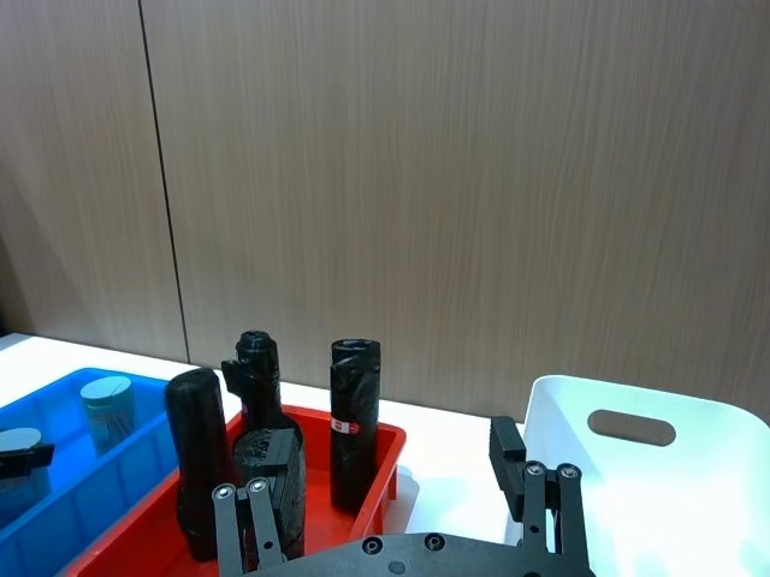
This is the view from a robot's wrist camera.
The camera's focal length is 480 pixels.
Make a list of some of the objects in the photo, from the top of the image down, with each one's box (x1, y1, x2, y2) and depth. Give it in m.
black wrapped bottle: [221, 331, 307, 559], 0.445 m
black cylinder: [221, 331, 302, 445], 0.445 m
black cylinder: [331, 339, 380, 512], 0.418 m
blue plastic bin: [0, 368, 177, 577], 0.402 m
black cylinder: [165, 369, 233, 561], 0.356 m
white plastic bin: [525, 376, 770, 577], 0.450 m
red plastic bin: [65, 406, 405, 577], 0.367 m

